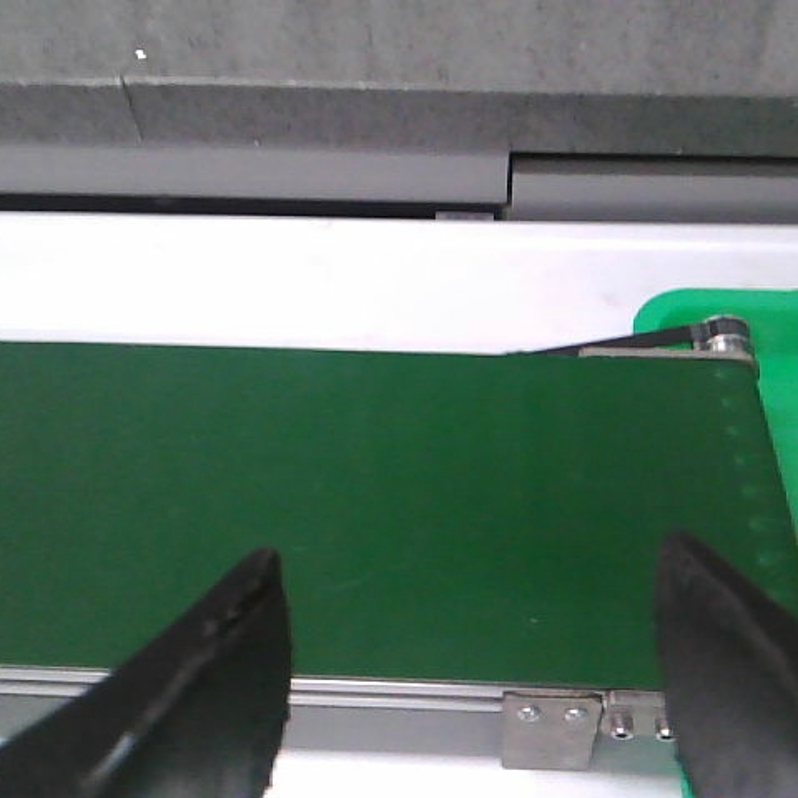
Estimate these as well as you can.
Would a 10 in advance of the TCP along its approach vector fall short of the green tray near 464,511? Nope.
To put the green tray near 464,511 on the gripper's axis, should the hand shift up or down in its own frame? Down.
